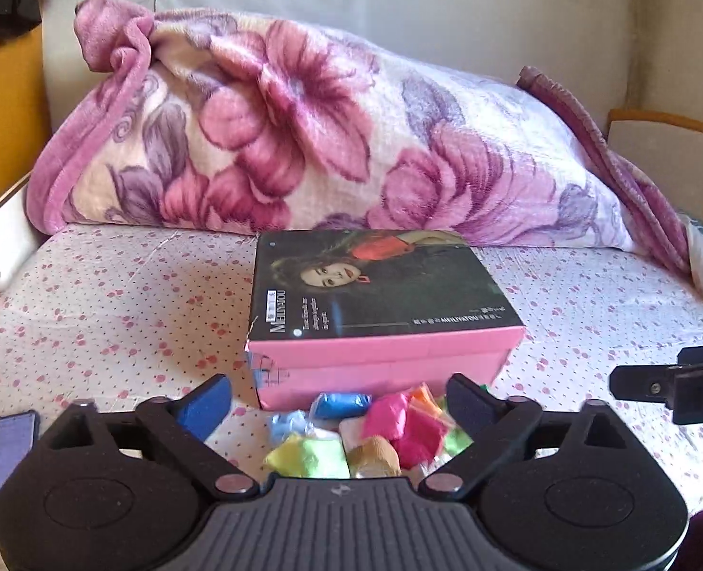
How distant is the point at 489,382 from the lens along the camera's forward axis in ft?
1.33

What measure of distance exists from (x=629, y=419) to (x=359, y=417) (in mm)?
381

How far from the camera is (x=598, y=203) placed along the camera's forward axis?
2.146ft

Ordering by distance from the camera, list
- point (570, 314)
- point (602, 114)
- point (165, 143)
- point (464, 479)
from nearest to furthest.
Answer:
point (464, 479) < point (570, 314) < point (165, 143) < point (602, 114)

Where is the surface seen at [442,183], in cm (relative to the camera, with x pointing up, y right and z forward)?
(17.9, 15.9, 59.7)

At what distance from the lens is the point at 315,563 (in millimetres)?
41

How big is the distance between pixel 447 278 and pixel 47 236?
92.7 centimetres

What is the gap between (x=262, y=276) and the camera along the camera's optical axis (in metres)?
0.38

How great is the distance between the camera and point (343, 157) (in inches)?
22.96

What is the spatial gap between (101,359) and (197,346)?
14.2cm

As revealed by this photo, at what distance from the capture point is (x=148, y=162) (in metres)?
0.59

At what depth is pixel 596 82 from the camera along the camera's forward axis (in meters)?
1.14

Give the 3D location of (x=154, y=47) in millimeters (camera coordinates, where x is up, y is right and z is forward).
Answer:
(547, -440, 588)

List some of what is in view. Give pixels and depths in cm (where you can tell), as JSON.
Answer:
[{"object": "folded flowered blanket", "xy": [318, 142], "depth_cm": 57.1}, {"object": "pink box", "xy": [381, 361], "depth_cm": 34.2}, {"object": "smartphone", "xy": [11, 447]}]

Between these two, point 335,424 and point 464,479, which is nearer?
point 464,479

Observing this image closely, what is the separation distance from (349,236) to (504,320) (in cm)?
22.4

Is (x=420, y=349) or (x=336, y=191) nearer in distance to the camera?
(x=420, y=349)

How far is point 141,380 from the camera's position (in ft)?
1.22
